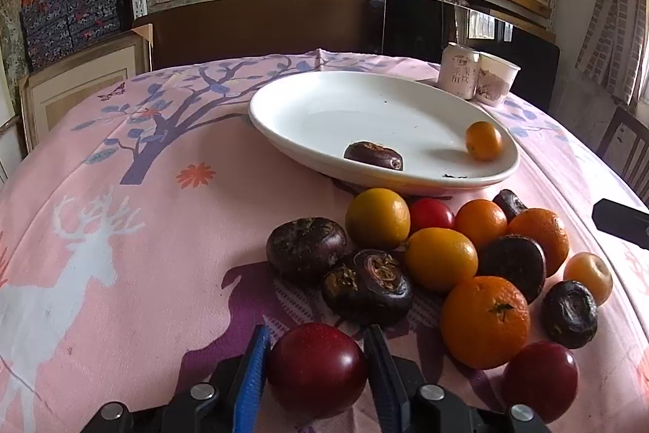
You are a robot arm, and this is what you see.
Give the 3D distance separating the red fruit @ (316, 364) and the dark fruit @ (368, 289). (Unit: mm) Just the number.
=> 50
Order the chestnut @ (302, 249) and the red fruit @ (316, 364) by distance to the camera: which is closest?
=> red fruit
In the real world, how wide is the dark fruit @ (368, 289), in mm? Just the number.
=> 39
